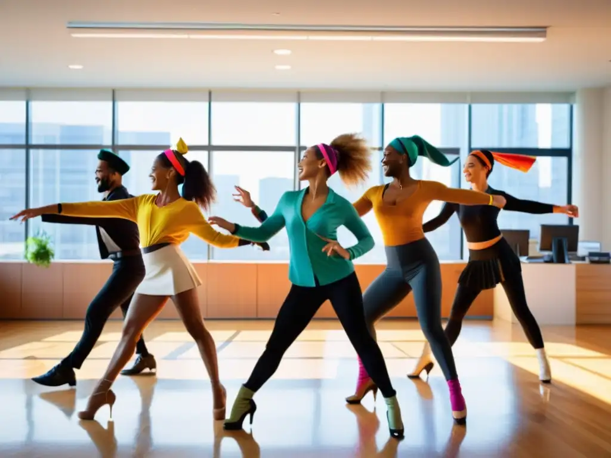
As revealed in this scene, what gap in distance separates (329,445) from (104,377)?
4.28 ft

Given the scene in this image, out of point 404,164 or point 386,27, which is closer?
point 404,164

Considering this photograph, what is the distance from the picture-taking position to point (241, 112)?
986 cm

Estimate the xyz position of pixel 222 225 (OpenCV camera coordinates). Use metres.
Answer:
(-0.42, -0.02, 3.73)

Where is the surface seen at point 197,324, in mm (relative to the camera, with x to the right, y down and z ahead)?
(-601, 528, 4117)

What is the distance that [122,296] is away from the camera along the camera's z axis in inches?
190

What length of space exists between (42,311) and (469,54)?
5.81m

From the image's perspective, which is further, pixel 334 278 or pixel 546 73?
pixel 546 73

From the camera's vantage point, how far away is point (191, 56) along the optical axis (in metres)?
7.89

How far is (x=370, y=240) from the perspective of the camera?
3.79 meters

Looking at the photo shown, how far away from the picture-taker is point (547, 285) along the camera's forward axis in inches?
337

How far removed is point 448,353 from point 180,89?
265 inches

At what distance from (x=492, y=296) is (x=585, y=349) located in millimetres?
2568

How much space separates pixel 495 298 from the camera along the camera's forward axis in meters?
9.27

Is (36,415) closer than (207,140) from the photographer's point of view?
Yes

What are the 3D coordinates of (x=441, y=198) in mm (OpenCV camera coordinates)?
(764, -173, 4176)

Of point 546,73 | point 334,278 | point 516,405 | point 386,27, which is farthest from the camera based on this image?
point 546,73

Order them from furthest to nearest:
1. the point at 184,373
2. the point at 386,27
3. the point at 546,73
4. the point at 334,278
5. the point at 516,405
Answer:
the point at 546,73 > the point at 386,27 > the point at 184,373 > the point at 516,405 > the point at 334,278

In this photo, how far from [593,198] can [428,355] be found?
5.30 meters

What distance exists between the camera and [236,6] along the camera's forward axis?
6.00 m

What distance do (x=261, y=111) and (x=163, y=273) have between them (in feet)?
20.2

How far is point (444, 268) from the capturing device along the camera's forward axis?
9.23 meters

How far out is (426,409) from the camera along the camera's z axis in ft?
14.4
